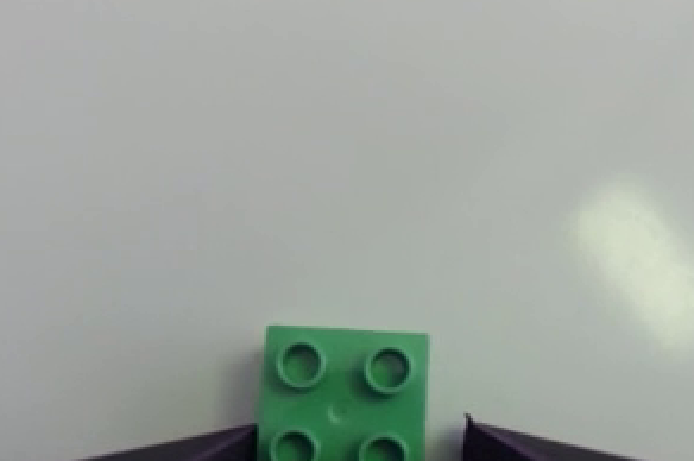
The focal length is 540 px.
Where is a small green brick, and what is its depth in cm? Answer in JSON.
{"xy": [343, 374], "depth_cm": 9.7}
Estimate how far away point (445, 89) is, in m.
0.13
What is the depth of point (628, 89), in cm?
12.9
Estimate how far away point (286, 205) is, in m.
0.12
